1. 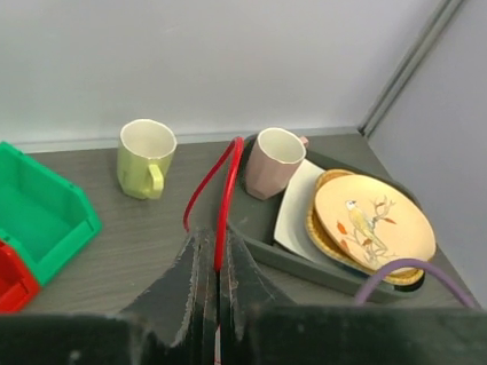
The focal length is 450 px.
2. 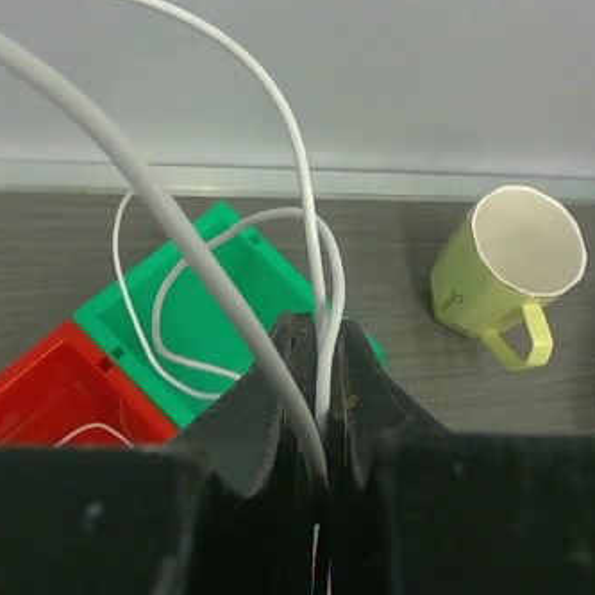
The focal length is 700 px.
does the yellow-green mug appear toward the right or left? Right.
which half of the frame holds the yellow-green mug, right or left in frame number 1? Left.
